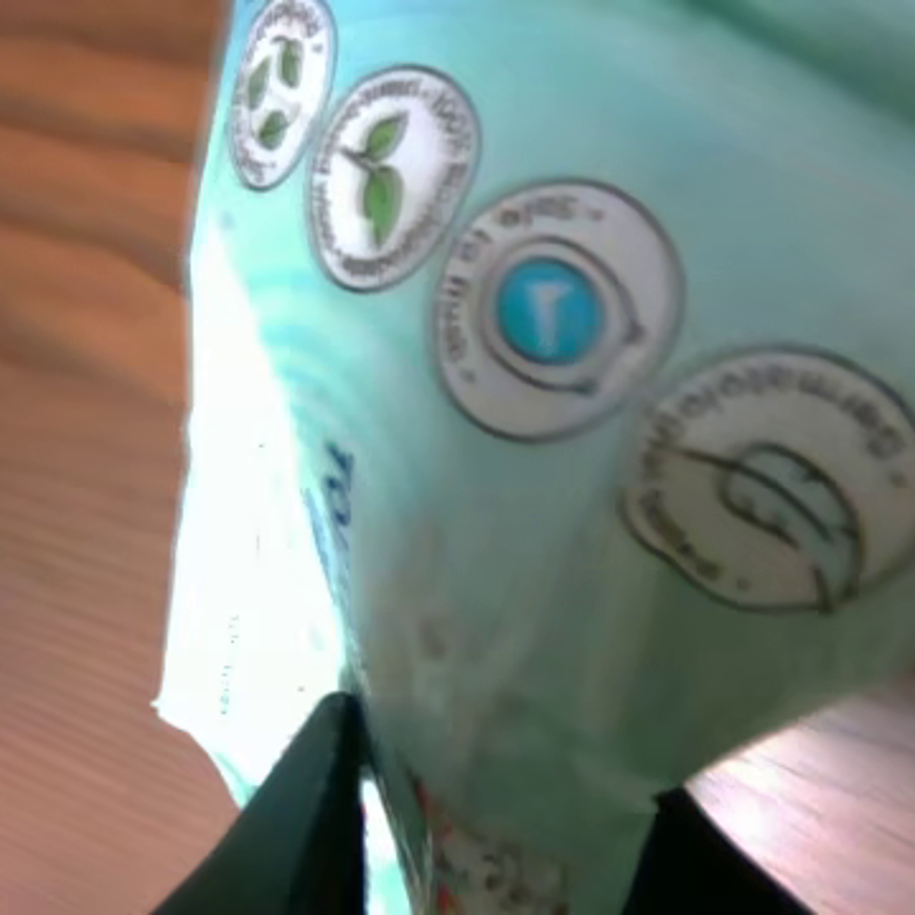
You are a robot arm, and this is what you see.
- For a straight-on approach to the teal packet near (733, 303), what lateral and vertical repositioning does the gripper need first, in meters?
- Right by 0.026 metres / up by 0.053 metres
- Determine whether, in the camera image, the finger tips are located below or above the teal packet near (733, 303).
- Below
